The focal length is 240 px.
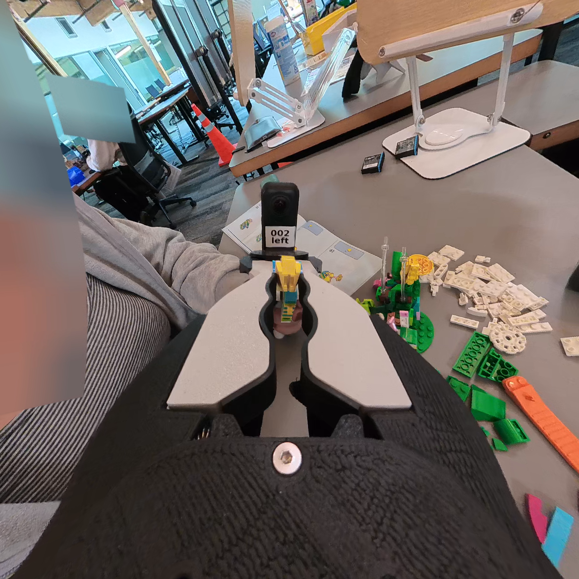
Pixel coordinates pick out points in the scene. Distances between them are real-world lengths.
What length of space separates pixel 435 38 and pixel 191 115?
546.3 cm

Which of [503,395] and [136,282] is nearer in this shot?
[503,395]

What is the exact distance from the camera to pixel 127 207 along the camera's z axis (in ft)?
8.326

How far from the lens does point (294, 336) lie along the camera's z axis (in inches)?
13.07

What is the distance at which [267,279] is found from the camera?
117 mm

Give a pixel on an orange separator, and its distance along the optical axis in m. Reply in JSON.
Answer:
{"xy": [545, 416], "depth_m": 0.191}

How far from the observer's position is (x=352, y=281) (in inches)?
13.93

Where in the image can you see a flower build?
(401, 291)

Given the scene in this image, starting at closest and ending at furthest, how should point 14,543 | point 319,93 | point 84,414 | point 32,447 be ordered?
point 14,543, point 32,447, point 84,414, point 319,93

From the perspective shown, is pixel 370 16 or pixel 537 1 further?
pixel 370 16

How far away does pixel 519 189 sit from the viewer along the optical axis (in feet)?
1.113

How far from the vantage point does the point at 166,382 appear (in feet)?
0.228

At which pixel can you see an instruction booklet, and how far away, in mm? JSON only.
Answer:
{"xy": [329, 247], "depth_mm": 413}

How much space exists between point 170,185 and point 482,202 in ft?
11.058

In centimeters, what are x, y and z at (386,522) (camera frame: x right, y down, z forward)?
(1.7, 4.0, 4.2)

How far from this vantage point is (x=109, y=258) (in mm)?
336

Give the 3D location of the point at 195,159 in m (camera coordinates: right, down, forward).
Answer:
(-1.569, -2.179, 4.058)

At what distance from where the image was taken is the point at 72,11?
4.546 metres

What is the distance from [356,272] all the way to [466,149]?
0.316m

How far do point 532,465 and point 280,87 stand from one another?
1516 millimetres
